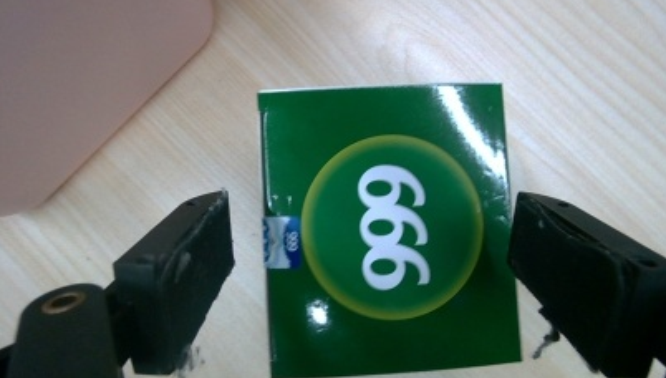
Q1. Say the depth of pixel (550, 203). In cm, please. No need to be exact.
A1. 8 centimeters

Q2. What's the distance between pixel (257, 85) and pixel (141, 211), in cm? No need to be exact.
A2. 9 centimeters

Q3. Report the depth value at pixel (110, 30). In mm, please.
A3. 130 millimeters

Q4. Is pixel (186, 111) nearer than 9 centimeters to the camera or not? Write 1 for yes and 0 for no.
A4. 0

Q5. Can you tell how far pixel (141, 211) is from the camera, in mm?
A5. 182 millimeters

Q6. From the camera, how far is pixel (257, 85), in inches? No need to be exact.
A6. 7 inches

